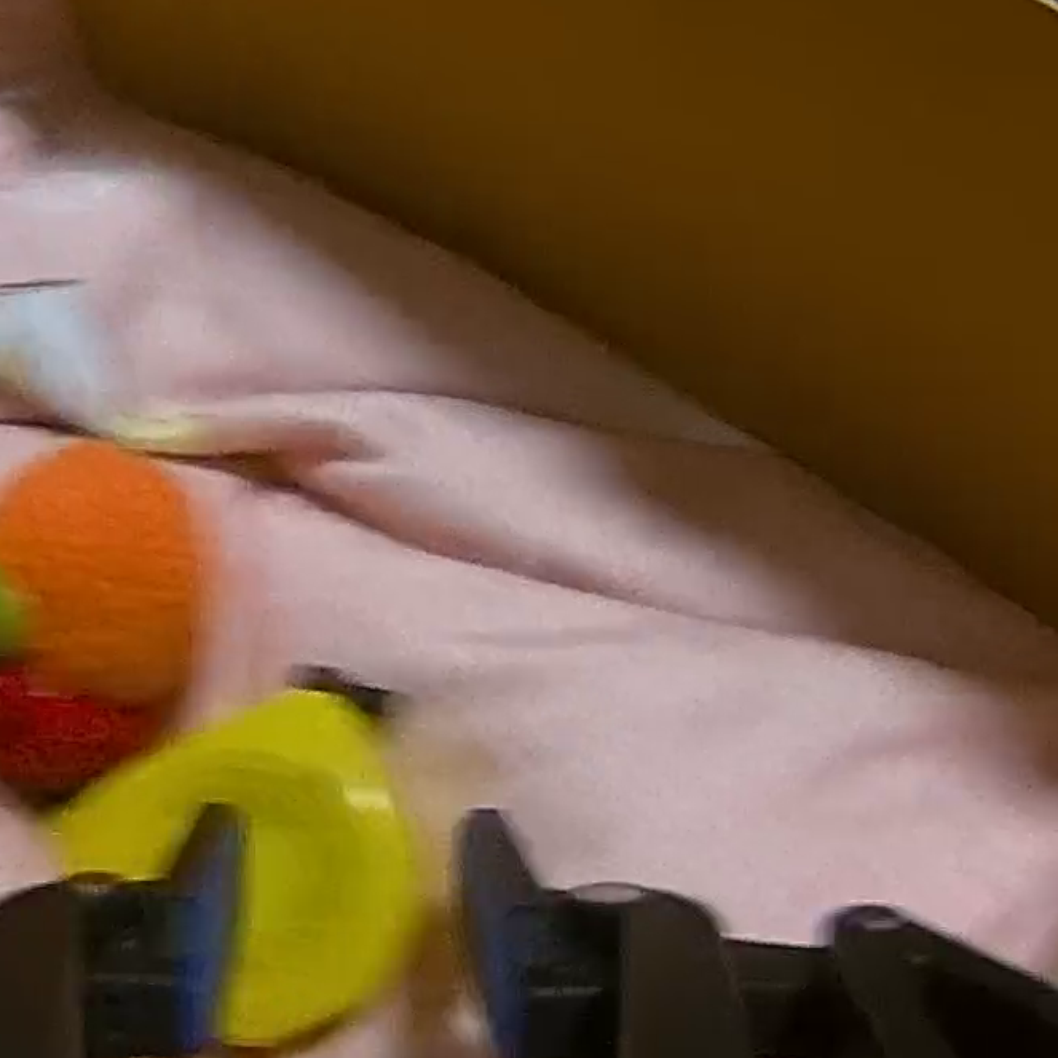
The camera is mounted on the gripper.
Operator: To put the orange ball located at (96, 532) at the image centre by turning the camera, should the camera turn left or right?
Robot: left
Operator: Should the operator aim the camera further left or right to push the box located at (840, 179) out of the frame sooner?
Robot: left
